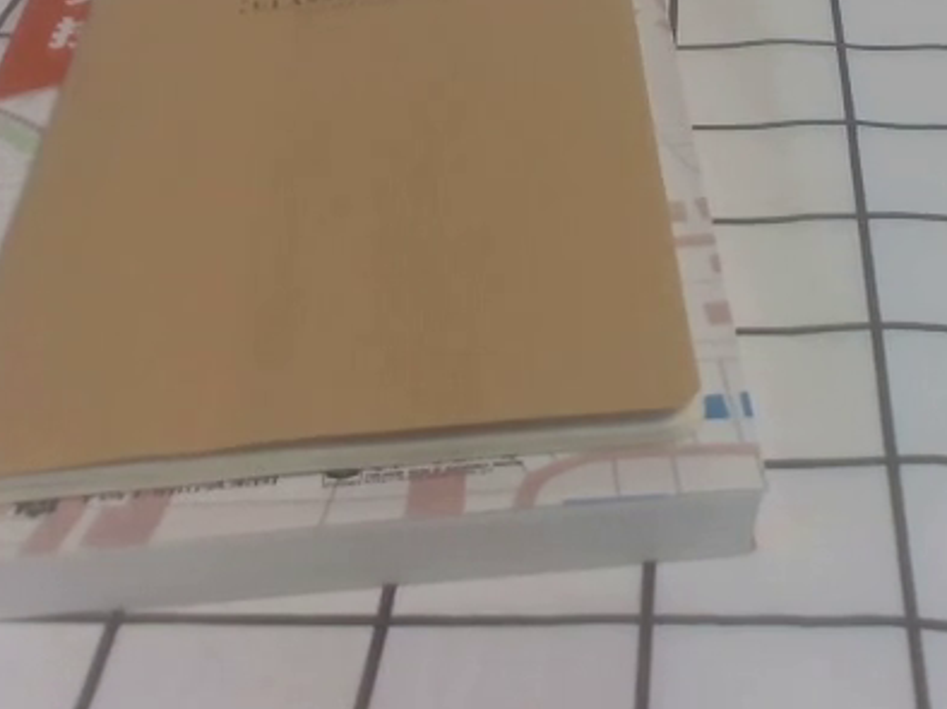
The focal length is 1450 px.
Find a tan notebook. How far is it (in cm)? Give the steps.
Location: (337, 176)
Edge pixels: (15, 214), (654, 157)
Span in the image = √((654 - 15)² + (214 - 157)²) = 642 px
Actual span ≈ 13.9 cm
Distance from the camera = focal length × actual span / span in the image = 1450 × 13.9 / 642 = 31.4 cm
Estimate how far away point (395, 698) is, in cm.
25.3
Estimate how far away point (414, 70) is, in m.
0.348
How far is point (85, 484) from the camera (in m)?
0.263
